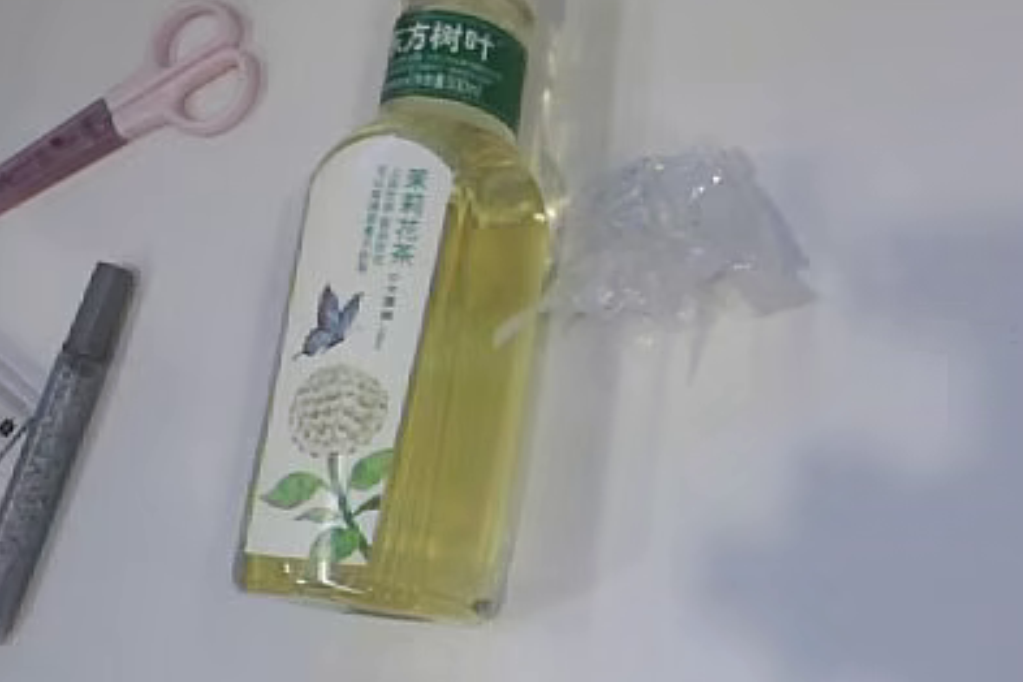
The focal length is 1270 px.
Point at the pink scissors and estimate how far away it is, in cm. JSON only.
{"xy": [113, 105], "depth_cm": 45.2}
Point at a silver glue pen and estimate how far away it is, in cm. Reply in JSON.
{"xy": [48, 443], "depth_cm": 42.3}
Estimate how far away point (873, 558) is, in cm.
35.0
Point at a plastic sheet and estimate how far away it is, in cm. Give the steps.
Position in the image: (672, 235)
Endpoints: (558, 258), (785, 223)
Size in pixels = √((785 - 558)² + (258 - 223)²) = 230 px
Actual size ≈ 6.6 cm
Distance from the camera = focal length × actual size / size in pixels = 1270 × 6.6 / 230 = 36.4 cm
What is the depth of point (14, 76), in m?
0.477
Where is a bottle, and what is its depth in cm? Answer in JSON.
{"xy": [399, 339], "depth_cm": 33.5}
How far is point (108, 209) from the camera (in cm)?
45.2
